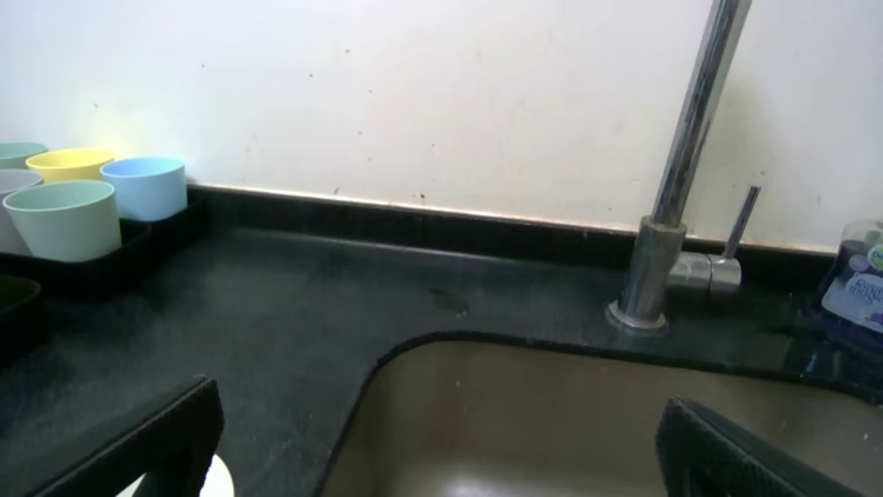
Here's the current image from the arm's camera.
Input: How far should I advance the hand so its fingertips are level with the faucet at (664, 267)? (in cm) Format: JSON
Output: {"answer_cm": 24.6}
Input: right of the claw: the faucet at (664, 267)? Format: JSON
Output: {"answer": true}
